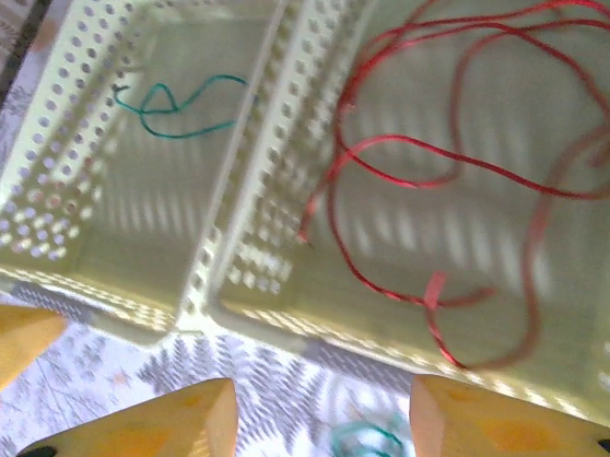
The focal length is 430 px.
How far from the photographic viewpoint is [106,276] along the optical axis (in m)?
0.376

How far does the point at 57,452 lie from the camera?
6.4cm

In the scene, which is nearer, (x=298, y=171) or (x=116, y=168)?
(x=298, y=171)

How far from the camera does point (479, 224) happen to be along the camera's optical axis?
263 mm

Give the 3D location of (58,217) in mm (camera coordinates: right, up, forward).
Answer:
(-215, 10, 376)

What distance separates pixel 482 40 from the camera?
0.292 meters

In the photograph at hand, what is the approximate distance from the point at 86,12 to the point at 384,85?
0.849 ft

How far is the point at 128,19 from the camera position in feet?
1.301

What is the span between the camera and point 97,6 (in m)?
0.369

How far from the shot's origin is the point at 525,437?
0.226ft

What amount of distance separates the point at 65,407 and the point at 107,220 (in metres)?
0.163

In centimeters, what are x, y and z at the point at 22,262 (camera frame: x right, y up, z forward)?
(-23.2, -2.8, 35.4)

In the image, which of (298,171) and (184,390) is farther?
(298,171)

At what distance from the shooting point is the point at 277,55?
0.853 ft

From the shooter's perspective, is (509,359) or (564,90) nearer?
(509,359)

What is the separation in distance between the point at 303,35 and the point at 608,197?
205 mm

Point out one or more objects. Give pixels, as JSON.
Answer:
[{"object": "red cable", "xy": [462, 164]}, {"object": "small green cable", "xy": [178, 133]}]

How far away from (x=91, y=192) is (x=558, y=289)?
384mm
